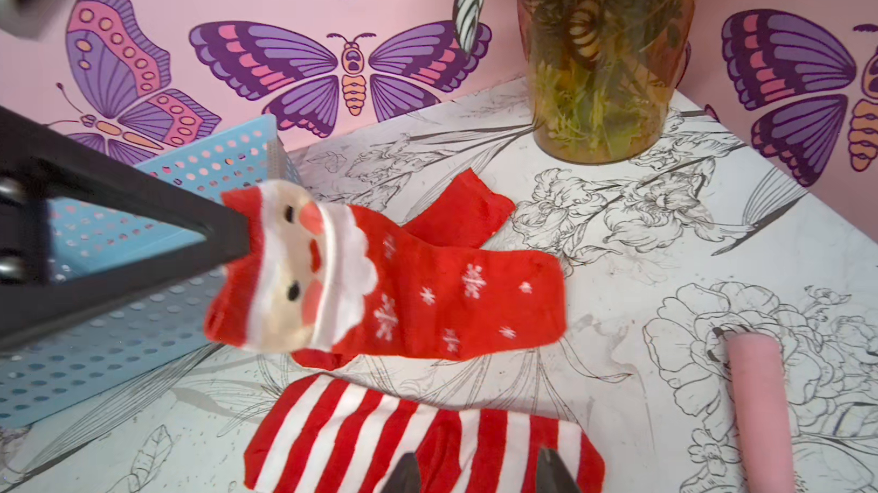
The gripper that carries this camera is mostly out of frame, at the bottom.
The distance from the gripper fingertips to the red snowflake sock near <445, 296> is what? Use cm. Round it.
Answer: Approx. 18cm.
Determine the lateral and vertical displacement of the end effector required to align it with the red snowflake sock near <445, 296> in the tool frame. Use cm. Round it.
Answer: Left 3cm; down 5cm.
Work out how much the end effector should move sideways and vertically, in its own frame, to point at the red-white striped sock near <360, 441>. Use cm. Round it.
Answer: Left 8cm; down 12cm.
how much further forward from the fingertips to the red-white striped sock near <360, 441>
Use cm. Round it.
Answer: Approx. 11cm.
